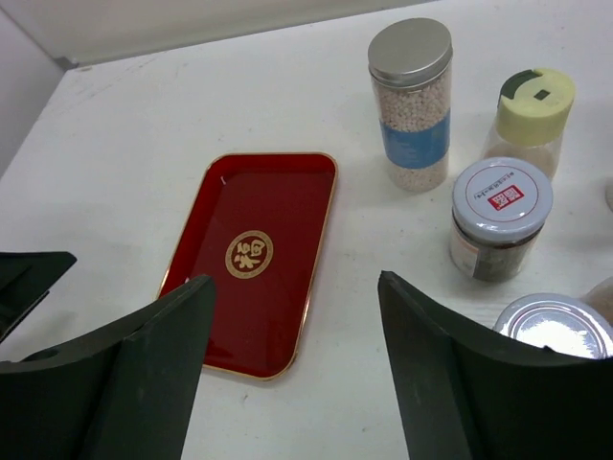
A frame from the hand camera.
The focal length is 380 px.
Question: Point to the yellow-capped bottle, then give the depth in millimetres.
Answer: (x=533, y=115), 256 millimetres

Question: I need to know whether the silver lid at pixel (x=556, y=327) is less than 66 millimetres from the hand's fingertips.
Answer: Nope

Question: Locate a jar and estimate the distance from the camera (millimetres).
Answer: (x=500, y=216), 245 millimetres

